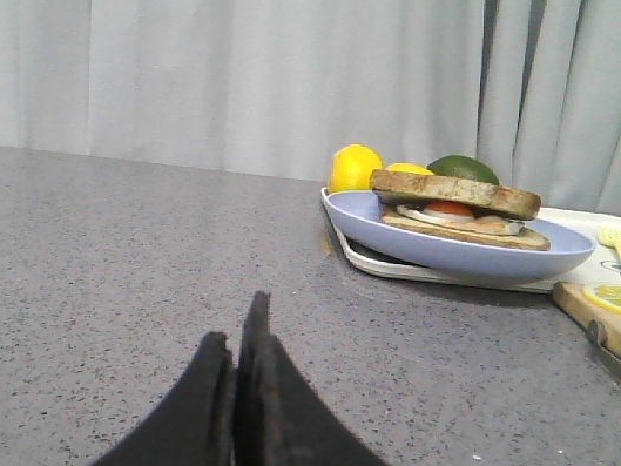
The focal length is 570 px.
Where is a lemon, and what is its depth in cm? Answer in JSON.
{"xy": [356, 161], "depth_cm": 63.9}
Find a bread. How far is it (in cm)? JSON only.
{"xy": [395, 188], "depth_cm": 50.1}
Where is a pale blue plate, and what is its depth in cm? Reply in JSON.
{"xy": [458, 261], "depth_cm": 42.1}
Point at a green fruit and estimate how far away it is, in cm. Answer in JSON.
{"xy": [454, 164], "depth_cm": 65.4}
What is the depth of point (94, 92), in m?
0.749
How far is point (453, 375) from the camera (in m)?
0.331
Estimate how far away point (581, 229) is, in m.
0.672
